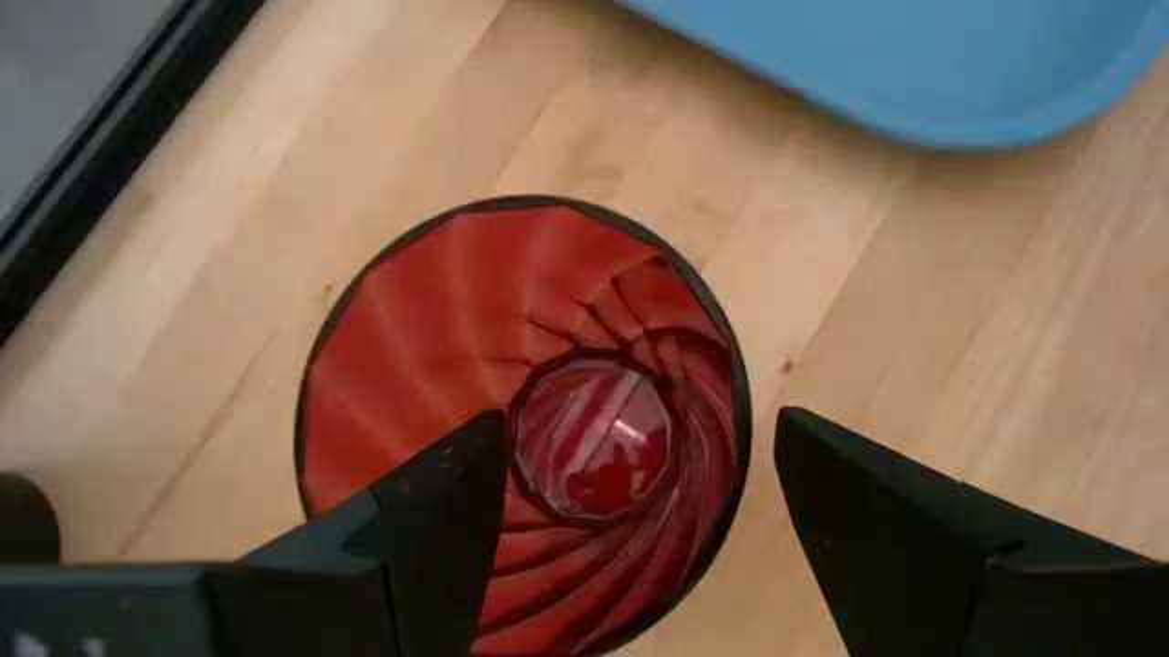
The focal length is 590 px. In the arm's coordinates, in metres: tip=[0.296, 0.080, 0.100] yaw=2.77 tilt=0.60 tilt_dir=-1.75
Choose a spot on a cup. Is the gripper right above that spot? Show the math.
Cup: at (521, 420)
Where the gripper would land: (645, 439)
Offset right in the image: about -0.025 m
Offset up in the image: about 0.004 m
Image right, in the arm's axes = (cos(yaw), sin(yaw)) = (cos(2.77), sin(2.77)) = (-0.932, 0.363)
Image up, in the arm's axes = (-sin(yaw), cos(yaw)) = (-0.363, -0.932)
Move = offset right * image right + offset up * image up = -0.025 * (-0.932, 0.363) + 0.004 * (-0.363, -0.932) = (0.022, -0.013) m
New position = tip + move = (0.296, 0.080) + (0.022, -0.013) = (0.318, 0.067) m
Length of the move = sqrt(0.022^2 + (-0.013)^2) = 0.026 m
Lined up (within 0.02 m)? 0.026 >= 0.02, so no
